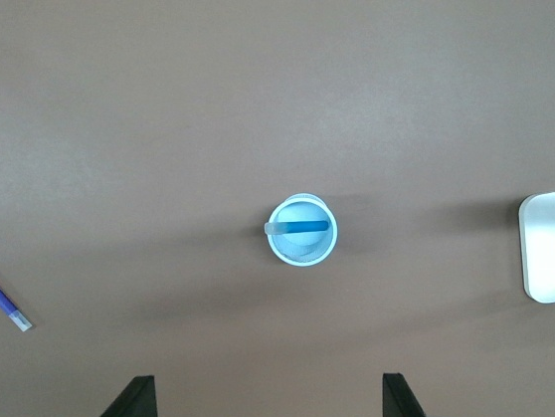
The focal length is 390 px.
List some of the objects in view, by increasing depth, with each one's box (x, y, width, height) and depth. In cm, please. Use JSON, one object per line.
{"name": "blue marker", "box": [265, 221, 64, 14], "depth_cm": 50.7}
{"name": "light blue cup", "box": [268, 193, 70, 74], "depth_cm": 55.2}

